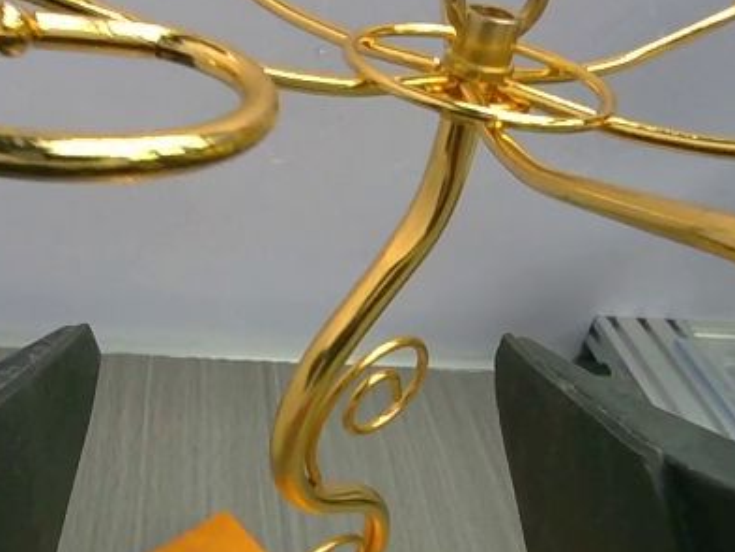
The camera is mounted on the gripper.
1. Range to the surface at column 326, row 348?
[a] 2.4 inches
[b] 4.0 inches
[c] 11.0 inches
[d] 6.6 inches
[d] 6.6 inches
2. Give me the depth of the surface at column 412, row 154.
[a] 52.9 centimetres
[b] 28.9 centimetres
[a] 52.9 centimetres
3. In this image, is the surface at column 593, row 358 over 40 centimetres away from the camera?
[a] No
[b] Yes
[b] Yes
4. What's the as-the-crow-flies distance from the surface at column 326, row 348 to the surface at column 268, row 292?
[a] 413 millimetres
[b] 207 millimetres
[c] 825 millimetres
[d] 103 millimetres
[a] 413 millimetres
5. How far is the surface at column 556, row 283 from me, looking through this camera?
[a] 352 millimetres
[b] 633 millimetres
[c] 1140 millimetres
[b] 633 millimetres
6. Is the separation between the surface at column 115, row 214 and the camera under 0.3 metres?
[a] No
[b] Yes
[a] No
